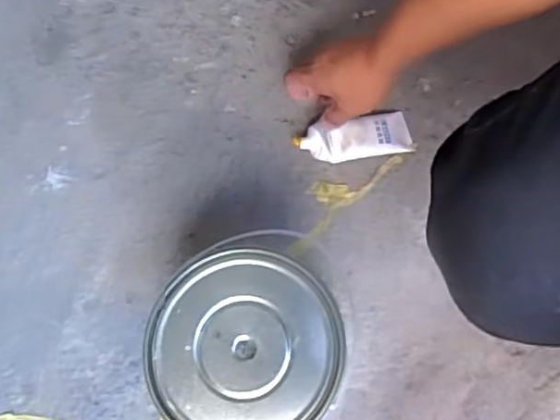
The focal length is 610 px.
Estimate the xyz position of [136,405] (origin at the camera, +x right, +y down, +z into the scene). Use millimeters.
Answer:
(-145, 198, 649)

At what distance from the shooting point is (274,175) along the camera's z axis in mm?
678

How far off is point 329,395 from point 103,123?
1.345 feet

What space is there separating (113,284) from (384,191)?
310 millimetres

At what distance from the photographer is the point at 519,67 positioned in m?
0.714

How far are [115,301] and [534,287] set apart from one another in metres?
0.460

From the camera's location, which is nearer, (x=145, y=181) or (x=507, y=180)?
(x=507, y=180)

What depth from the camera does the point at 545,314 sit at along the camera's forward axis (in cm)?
34.7

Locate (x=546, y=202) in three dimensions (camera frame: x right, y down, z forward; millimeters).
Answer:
(146, -4, 329)

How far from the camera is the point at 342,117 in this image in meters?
0.602

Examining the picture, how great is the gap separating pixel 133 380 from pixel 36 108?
0.327 meters

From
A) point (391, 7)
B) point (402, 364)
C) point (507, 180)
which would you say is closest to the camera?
point (507, 180)

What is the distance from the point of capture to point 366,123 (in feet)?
2.187

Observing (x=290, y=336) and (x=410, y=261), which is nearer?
(x=290, y=336)

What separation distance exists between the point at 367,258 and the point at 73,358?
32.4cm

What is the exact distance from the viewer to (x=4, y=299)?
672 millimetres

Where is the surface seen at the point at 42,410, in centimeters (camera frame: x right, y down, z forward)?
(-24.1, 20.2, 65.2)

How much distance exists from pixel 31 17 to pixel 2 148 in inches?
6.62

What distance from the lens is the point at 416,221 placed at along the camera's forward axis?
0.669m

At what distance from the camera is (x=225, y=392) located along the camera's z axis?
1.588ft

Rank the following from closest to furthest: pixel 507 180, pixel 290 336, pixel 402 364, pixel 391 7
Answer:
pixel 507 180 < pixel 290 336 < pixel 402 364 < pixel 391 7

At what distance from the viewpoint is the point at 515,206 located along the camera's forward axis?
335 millimetres

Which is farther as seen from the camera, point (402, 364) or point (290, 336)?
point (402, 364)
